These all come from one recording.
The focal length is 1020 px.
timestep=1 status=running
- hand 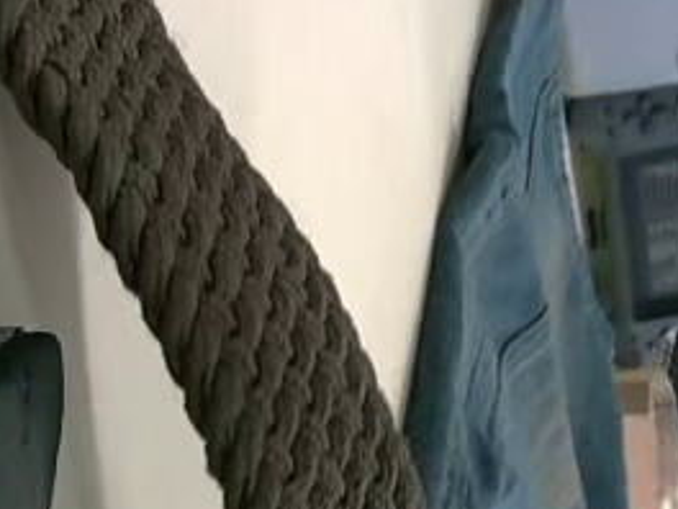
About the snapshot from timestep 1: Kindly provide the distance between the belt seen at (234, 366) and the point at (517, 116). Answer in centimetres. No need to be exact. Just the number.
26
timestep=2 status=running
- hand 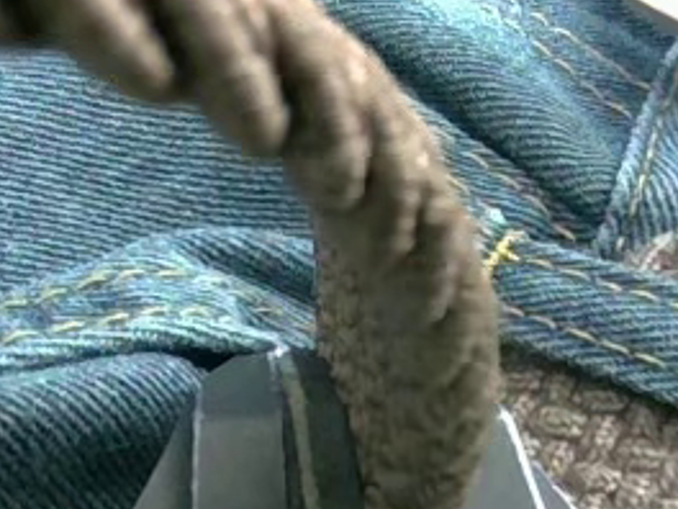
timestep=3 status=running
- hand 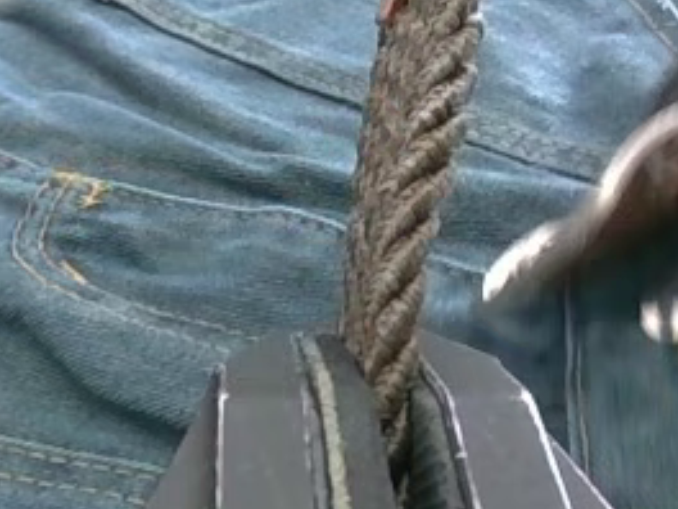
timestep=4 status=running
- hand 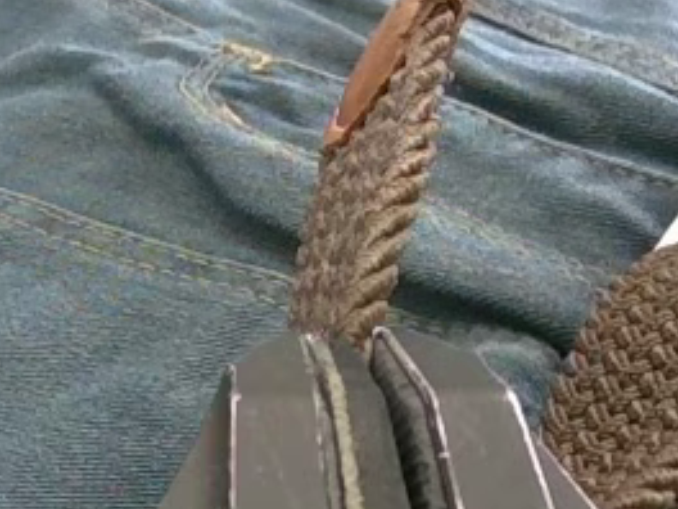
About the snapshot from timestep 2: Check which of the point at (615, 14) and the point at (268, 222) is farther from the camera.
point at (615, 14)
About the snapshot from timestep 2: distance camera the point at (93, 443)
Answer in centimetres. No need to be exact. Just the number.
8
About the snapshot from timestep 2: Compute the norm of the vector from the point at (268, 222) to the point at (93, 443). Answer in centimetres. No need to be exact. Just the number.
4
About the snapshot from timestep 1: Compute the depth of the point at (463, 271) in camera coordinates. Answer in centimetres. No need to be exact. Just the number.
27
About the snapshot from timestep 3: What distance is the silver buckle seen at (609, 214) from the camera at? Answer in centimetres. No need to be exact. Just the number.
20
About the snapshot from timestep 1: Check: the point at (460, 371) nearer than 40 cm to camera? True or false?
True
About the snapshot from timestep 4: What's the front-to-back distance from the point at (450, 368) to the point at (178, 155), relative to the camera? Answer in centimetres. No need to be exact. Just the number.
17
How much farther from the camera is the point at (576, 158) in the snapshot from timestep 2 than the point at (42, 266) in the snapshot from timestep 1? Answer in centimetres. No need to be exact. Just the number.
3
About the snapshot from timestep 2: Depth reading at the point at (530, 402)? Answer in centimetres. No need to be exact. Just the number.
10
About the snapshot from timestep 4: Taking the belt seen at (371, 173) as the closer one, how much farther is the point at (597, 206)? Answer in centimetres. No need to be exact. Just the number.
11
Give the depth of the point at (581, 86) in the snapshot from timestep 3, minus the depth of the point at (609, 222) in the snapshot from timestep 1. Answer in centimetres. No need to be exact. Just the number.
-35
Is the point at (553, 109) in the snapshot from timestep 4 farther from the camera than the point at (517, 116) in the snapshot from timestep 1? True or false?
False
